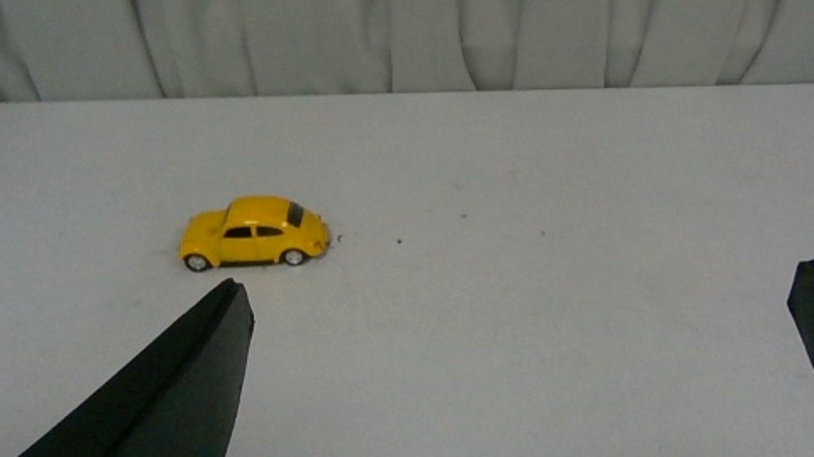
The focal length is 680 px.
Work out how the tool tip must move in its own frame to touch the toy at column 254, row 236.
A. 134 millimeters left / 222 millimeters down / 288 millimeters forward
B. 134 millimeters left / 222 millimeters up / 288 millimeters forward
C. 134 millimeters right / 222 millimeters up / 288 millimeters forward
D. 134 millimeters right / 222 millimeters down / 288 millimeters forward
A.
